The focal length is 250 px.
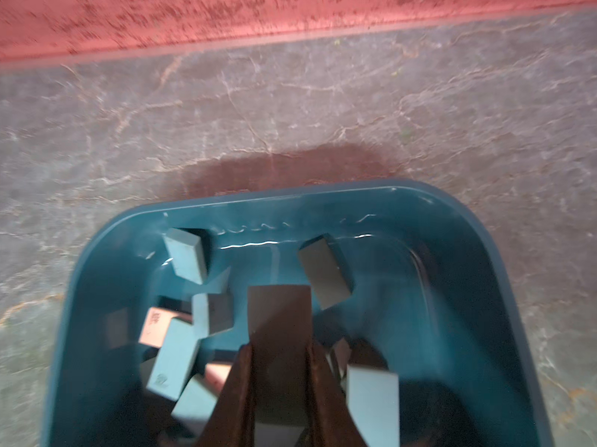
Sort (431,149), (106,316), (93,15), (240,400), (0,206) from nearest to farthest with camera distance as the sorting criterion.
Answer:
(240,400), (106,316), (431,149), (0,206), (93,15)

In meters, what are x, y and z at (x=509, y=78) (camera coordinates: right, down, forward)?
(0.186, -0.120, 0.232)

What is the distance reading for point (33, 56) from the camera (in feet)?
0.993

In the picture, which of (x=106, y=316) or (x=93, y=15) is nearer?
(x=106, y=316)

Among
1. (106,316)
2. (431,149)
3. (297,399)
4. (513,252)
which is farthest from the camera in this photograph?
(431,149)

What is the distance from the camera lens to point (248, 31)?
0.900 ft

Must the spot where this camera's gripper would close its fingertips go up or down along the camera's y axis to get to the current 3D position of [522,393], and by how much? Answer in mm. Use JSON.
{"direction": "down", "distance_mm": 22}

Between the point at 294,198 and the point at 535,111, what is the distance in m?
0.226

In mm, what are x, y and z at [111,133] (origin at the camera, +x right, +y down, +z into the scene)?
(-201, -90, 254)

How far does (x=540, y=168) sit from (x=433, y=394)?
0.182 m

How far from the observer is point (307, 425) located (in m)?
0.087

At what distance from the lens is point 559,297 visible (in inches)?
7.36

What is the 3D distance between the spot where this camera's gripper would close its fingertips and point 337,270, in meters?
0.101

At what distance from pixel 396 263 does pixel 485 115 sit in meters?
0.147

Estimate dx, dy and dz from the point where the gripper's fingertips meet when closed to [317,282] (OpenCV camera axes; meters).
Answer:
(0.019, -0.008, 0.094)

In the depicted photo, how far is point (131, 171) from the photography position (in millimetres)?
239

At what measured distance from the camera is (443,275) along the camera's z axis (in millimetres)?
174

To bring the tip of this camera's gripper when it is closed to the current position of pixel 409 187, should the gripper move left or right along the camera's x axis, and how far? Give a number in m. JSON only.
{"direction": "right", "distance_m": 0.067}

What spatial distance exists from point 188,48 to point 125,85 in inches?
3.19

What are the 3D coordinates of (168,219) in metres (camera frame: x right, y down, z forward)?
(-0.088, -0.002, 0.164)

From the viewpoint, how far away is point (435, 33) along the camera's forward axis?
251 millimetres

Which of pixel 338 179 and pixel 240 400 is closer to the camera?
pixel 240 400

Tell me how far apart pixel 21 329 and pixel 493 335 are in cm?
35.4

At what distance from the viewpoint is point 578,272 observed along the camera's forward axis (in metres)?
0.190

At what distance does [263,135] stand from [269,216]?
100 millimetres

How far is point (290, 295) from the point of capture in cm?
9.5
